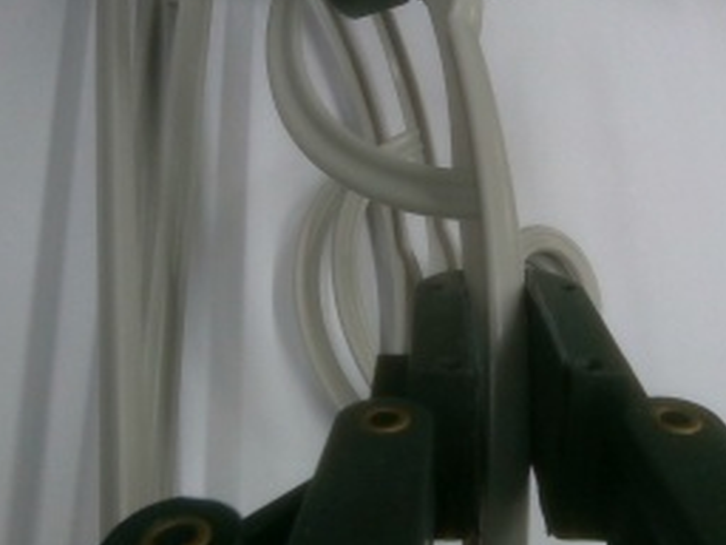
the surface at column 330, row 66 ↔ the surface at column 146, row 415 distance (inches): 6.2
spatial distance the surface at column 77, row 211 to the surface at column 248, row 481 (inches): 4.1
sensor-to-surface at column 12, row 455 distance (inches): 7.3
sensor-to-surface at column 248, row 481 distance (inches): 8.0
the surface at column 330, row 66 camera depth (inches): 10.5
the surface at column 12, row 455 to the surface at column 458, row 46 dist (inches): 6.5
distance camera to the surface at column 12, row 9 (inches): 8.9
